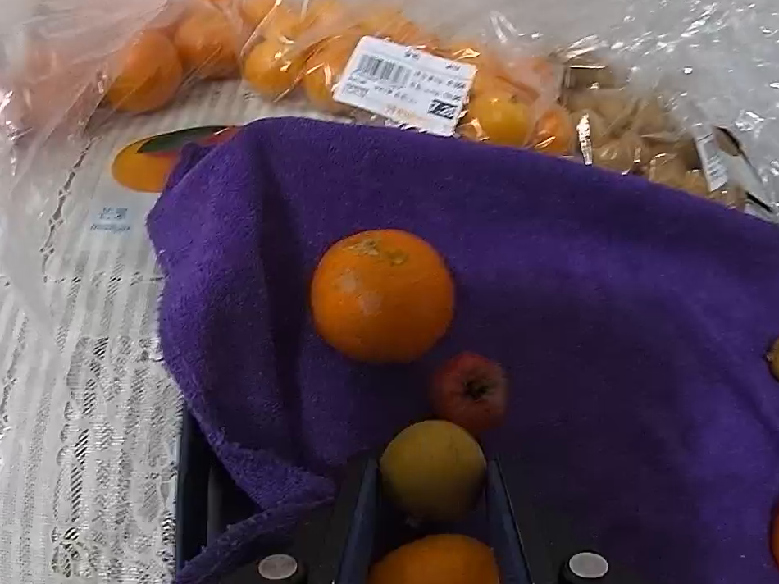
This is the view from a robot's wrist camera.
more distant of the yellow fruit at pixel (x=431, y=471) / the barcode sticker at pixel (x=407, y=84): barcode sticker
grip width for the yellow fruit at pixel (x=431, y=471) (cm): 2.5
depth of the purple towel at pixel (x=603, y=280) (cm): 20.3
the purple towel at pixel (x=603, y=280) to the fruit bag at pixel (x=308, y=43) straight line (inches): 6.8
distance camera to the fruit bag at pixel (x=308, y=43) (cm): 20.3
